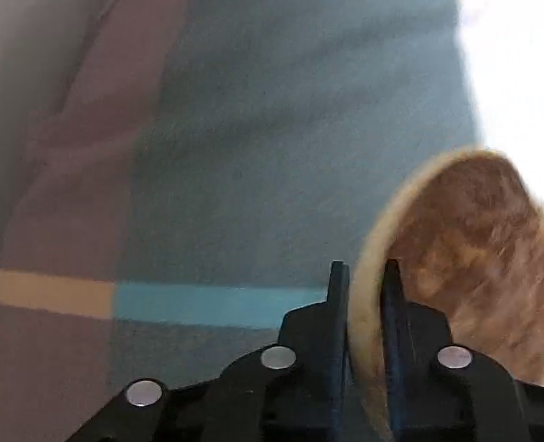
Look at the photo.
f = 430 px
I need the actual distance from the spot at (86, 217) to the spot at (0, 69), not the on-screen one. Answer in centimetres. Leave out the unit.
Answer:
13.0
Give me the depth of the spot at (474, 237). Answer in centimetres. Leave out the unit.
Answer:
13.7
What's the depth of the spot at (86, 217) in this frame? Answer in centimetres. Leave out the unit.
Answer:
17.5
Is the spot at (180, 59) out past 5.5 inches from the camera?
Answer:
yes
